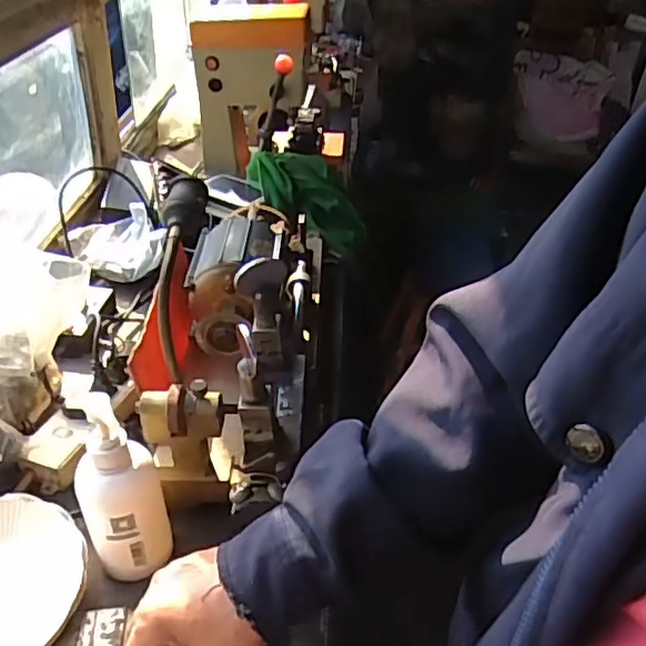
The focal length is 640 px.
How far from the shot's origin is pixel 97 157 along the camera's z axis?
3.100ft

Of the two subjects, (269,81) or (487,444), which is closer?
(487,444)

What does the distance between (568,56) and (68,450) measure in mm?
1741

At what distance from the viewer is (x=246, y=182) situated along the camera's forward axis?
922 millimetres

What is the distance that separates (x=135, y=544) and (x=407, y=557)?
0.23 m

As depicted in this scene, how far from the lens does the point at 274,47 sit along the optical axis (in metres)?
0.86

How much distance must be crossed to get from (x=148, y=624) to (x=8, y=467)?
264 mm

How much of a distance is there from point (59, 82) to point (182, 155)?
0.35 metres

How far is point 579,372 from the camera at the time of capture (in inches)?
10.71

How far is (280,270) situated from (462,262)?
1.19 meters

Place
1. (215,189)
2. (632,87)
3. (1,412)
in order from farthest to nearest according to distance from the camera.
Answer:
(632,87), (215,189), (1,412)

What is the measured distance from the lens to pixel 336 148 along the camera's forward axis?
3.268 ft

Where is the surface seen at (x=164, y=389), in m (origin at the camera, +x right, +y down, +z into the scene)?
(-0.135, 0.056, 0.550)

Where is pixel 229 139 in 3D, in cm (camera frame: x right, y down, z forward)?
(-15.1, -29.6, 103.9)

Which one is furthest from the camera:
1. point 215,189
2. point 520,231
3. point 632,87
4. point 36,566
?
point 632,87

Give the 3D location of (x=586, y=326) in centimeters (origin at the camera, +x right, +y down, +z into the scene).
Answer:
(11.0, 0.2, 26.9)

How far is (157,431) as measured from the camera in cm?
53.4

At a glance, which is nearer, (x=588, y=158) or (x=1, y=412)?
(x=1, y=412)

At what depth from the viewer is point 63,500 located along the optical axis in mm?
603

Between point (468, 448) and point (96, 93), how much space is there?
75.7 cm

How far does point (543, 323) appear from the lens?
335 mm

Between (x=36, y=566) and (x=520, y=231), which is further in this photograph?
(x=520, y=231)

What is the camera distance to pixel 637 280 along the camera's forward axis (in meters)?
0.25
